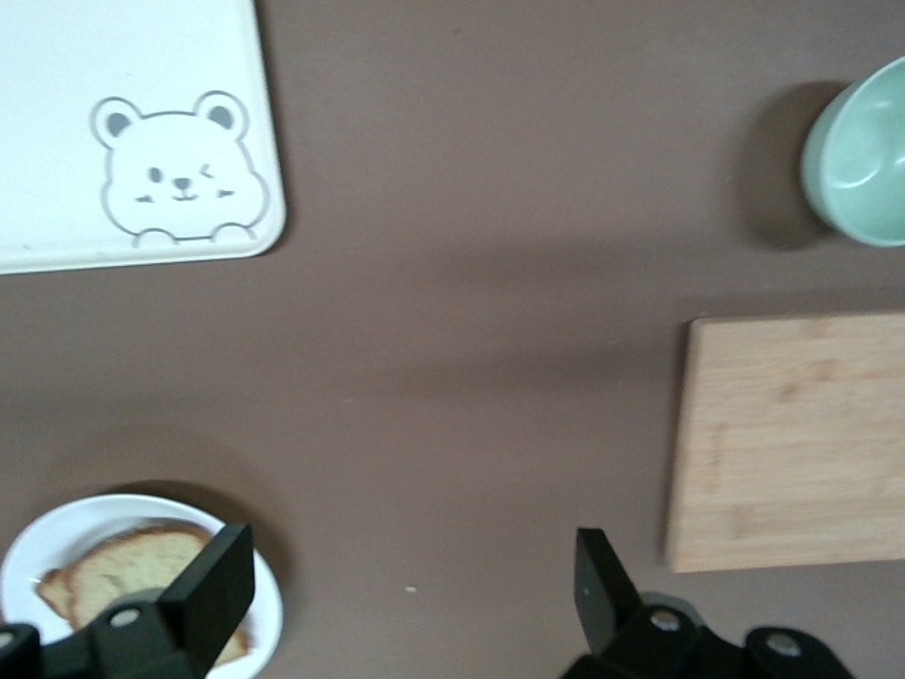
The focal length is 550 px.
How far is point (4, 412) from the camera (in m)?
0.439
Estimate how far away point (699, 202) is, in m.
0.411
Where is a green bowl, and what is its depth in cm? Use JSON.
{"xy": [859, 160], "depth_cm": 39.5}
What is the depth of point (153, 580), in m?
0.436
